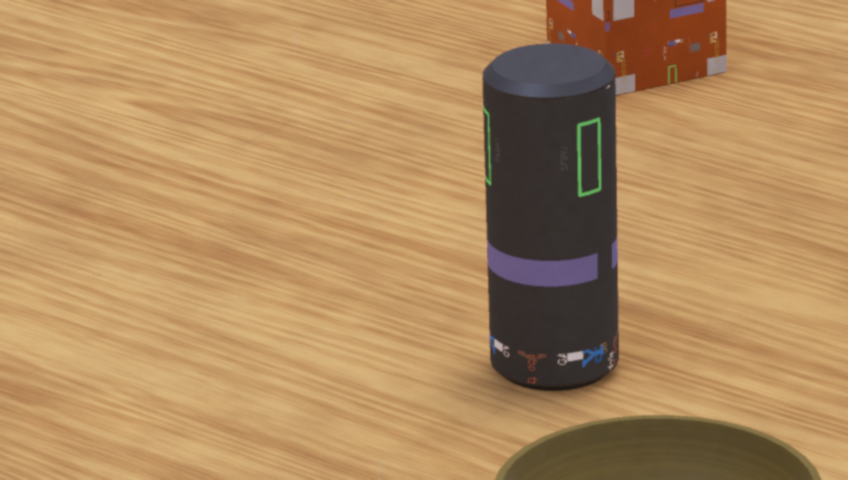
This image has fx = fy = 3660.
- How far would I have to move to get from the surface at [539, 50] to the can @ [551, 215] in a straight line?
Options: 7 cm | 11 cm
- 7 cm
- Find the depth of the can @ [551, 215].
Options: 73 cm | 37 cm | 145 cm | 288 cm
- 145 cm
- What's the length of the vector from the surface at [625, 186] to the surface at [31, 47]?
Options: 8 cm | 4 cm | 17 cm | 36 cm
- 36 cm
